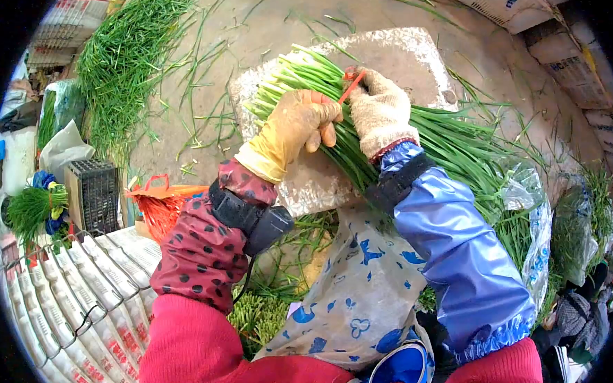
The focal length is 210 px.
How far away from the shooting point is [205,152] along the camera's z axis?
738mm

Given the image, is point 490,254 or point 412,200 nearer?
point 490,254

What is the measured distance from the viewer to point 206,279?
20.3 cm

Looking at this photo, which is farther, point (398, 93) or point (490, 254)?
point (398, 93)

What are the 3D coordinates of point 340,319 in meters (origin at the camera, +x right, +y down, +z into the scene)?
(0.039, 0.152, 0.217)

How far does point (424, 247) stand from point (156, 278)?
0.995ft

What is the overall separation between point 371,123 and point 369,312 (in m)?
0.222

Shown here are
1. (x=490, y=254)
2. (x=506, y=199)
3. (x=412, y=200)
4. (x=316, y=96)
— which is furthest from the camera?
(x=506, y=199)

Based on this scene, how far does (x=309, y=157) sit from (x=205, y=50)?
0.741 m

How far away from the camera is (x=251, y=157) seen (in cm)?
21.8

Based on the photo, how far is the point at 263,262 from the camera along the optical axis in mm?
788

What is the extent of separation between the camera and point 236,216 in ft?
0.736

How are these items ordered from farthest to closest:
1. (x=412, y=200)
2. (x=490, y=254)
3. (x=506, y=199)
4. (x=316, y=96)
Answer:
(x=506, y=199) → (x=316, y=96) → (x=412, y=200) → (x=490, y=254)

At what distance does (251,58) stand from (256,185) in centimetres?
64.9

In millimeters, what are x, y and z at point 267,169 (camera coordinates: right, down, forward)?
(-41, -23, 222)

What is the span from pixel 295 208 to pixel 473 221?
303 millimetres

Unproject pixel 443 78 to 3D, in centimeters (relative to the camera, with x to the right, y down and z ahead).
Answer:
(26.4, -22.5, 30.8)

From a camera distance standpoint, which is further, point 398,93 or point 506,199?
point 506,199

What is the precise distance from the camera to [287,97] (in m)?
0.232

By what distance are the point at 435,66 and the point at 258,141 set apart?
36.9 cm

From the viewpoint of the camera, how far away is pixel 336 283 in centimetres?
28.6

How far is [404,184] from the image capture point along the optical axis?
9.02 inches

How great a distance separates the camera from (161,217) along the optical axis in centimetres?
54.0
